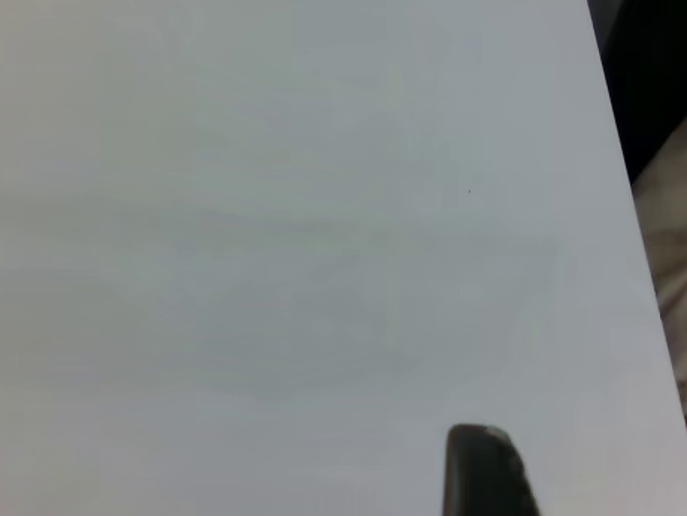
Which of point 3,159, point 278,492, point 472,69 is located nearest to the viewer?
point 278,492

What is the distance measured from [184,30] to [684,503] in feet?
1.346

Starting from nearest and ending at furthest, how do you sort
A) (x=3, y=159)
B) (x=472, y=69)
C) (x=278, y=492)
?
(x=278, y=492) → (x=3, y=159) → (x=472, y=69)

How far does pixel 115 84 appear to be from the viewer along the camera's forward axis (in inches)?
22.37

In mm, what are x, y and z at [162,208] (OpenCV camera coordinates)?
(-107, -29, 531)

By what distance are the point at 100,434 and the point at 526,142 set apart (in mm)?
320

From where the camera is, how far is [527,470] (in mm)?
489

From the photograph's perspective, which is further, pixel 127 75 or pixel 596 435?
pixel 127 75

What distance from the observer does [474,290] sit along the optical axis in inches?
21.09

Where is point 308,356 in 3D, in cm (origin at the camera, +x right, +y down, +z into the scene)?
(-1.9, 5.4, 50.0)

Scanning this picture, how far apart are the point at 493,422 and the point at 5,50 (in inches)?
14.79

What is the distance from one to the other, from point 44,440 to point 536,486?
0.255 metres

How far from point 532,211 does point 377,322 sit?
0.128m

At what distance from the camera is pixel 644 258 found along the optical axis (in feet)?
1.849

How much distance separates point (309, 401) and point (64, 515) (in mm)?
136

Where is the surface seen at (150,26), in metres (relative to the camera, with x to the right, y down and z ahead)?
(-0.128, -0.154, 0.595)

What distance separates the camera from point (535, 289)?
0.542 meters

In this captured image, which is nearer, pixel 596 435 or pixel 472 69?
pixel 596 435

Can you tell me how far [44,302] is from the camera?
492 millimetres

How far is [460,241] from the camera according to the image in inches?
21.65

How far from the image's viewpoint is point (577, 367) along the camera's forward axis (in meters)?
0.522

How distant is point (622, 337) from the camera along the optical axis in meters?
0.535

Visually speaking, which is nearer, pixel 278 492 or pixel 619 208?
pixel 278 492
